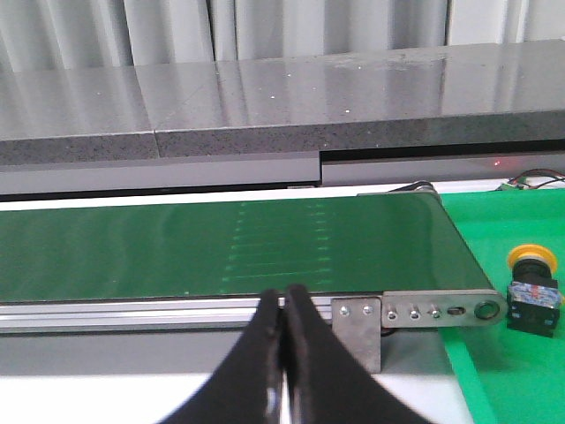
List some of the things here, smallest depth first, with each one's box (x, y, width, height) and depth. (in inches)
- green mat: [441, 190, 124, 234]; 12.1 in
- black and yellow device: [508, 244, 54, 93]; 13.2 in
- green conveyor belt: [0, 193, 489, 109]; 14.0 in

